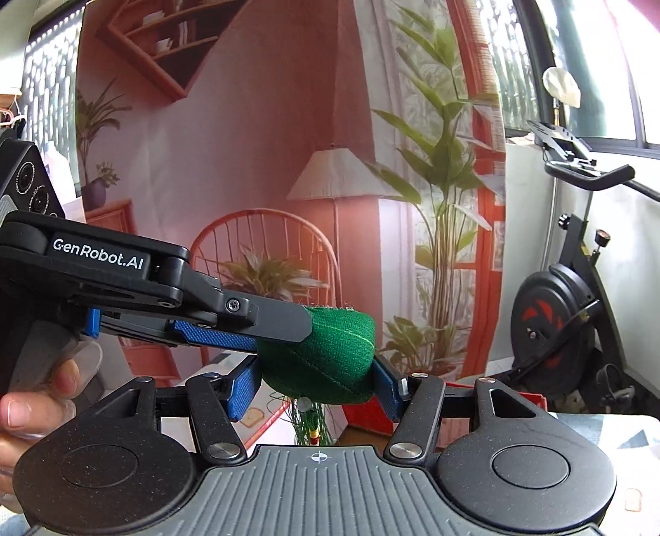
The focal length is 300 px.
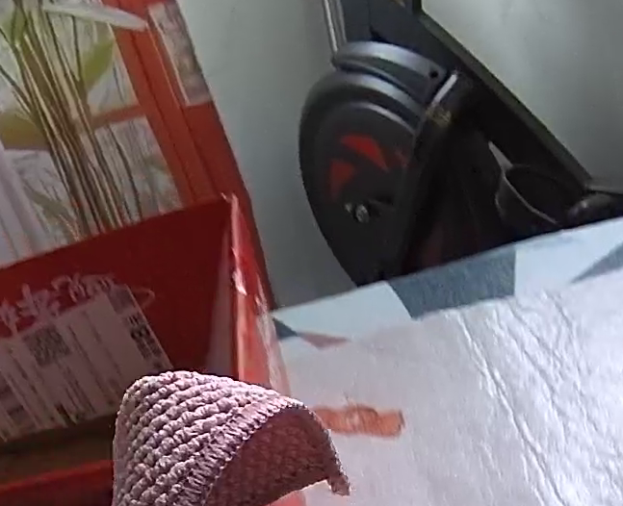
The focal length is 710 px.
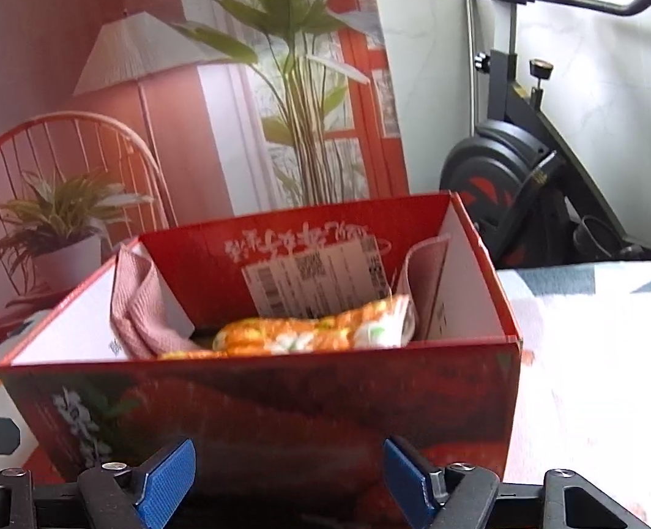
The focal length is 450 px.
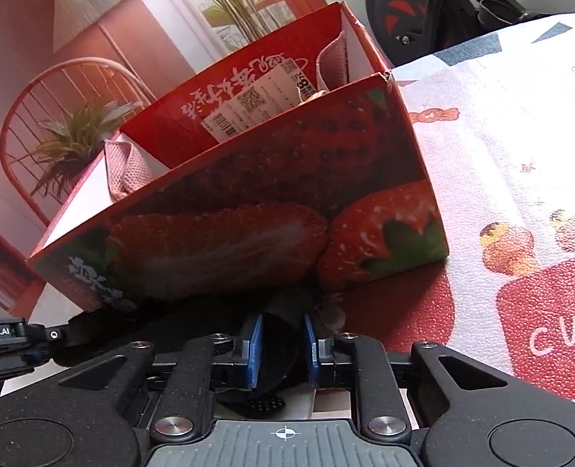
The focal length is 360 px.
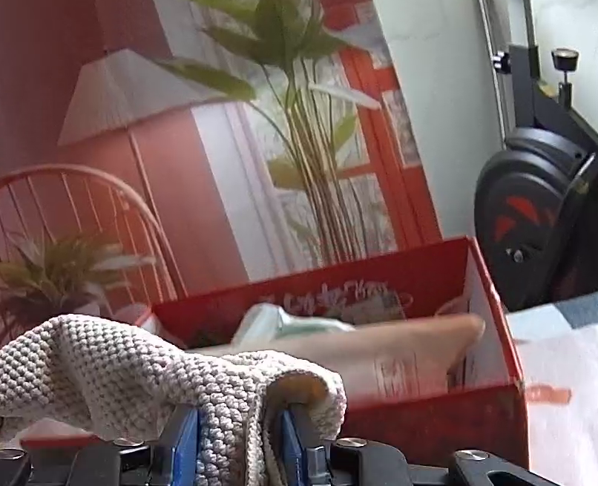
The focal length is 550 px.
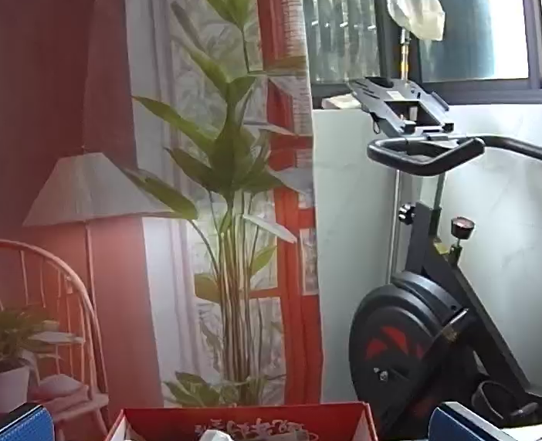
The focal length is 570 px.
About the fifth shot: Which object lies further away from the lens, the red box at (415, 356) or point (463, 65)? Point (463, 65)
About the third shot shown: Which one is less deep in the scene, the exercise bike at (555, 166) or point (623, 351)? Point (623, 351)
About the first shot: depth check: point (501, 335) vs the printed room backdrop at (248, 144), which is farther Point (501, 335)
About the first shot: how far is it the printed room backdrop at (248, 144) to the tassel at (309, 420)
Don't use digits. Twenty-eight inches
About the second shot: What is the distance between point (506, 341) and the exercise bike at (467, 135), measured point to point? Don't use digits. Twenty-four inches
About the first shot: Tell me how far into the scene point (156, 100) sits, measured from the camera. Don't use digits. Twenty-five inches
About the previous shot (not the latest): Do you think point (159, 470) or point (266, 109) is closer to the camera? Point (159, 470)
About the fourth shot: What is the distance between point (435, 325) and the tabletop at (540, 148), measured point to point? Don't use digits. Seven inches
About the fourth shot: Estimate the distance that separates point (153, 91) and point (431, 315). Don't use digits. Thirty-one inches
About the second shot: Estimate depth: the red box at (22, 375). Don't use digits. Seventeen inches
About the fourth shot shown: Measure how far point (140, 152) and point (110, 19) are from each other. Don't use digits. Nineteen inches
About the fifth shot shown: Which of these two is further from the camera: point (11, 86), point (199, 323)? Point (11, 86)
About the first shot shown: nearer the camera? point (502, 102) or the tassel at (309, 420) The tassel at (309, 420)
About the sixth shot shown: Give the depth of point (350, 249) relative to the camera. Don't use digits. Sixty-seven inches
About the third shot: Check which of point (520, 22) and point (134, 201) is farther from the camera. Point (520, 22)
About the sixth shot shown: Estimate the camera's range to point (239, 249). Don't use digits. Forty-seven inches
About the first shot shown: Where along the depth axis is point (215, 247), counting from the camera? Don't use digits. Thirty-one inches
